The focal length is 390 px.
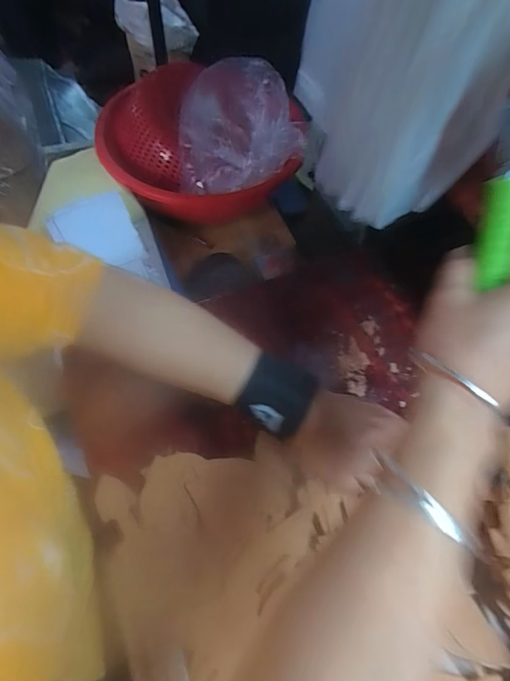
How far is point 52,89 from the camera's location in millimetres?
1420

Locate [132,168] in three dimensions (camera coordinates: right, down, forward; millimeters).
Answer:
(-235, -330, 750)

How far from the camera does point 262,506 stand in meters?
0.34

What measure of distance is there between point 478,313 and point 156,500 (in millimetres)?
284

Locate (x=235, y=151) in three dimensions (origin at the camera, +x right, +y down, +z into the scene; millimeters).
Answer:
(-35, -333, 690)

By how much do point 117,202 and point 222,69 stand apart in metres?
0.29

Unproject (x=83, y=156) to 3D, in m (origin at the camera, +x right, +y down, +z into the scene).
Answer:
(-0.324, -0.346, 0.736)

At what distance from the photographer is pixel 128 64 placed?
1.84m

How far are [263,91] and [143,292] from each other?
0.55 meters

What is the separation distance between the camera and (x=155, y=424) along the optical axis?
14.99 inches

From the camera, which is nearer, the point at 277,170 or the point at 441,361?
the point at 441,361

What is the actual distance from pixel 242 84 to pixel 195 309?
21.91 inches

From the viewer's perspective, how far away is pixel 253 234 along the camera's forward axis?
815 millimetres

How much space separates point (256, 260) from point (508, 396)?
24.40 inches

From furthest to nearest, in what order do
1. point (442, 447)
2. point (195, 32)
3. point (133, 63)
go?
point (133, 63), point (195, 32), point (442, 447)

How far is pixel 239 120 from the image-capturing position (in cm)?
72.2

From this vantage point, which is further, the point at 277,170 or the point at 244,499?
the point at 277,170

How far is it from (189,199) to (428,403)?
575 mm

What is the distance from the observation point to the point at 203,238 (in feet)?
2.64

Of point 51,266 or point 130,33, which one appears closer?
point 51,266

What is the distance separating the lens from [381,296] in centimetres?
48.4

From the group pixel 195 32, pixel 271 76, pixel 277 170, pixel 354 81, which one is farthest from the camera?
pixel 195 32

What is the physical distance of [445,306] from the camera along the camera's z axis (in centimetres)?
22.1
